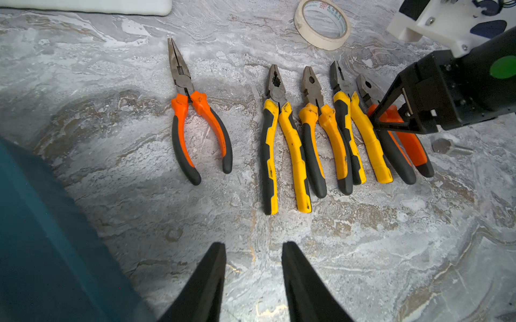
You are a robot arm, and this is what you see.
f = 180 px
Prompt: Quick one: gripper-relative move to the tape roll, all three components? A rough figure will do.
Response: 11cm to the right; 10cm up; 26cm forward

Prompt: Figure out the three-component gripper-frame offset to the pliers @ (180,70). A rough figure will do.
Response: 8cm to the left; 7cm up; 16cm forward

